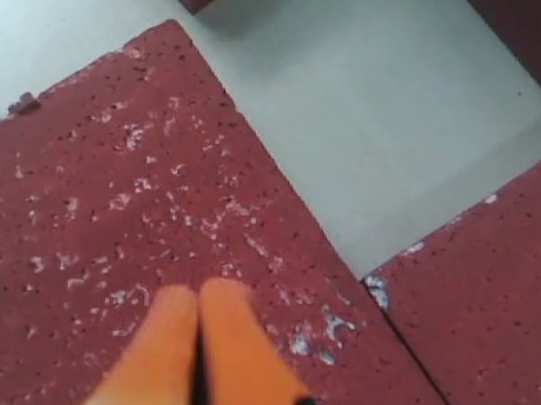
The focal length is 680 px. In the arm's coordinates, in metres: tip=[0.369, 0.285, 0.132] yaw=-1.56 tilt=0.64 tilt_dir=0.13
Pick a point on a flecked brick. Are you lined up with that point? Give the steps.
Flecked brick: pixel (132, 184)
Spot straight below the gripper: (229, 343)
Gap right in the image ~ -0.031 m
Gap up in the image ~ 0.050 m
Image right, in the arm's axes = (cos(yaw), sin(yaw)) = (cos(-1.56), sin(-1.56)) = (0.011, -1.000)
Image up, in the arm's axes = (-sin(yaw), cos(yaw)) = (1.000, 0.011)
Move = gap right * image right + gap up * image up = -0.031 * (0.011, -1.000) + 0.050 * (1.000, 0.011) = (0.050, 0.032) m
New position = tip + move = (0.369, 0.285) + (0.050, 0.032) = (0.419, 0.317) m
Length of the move = sqrt(0.050**2 + 0.032**2) = 0.059 m
Lined up (within 0.02 m)? 0.059 >= 0.02, so no
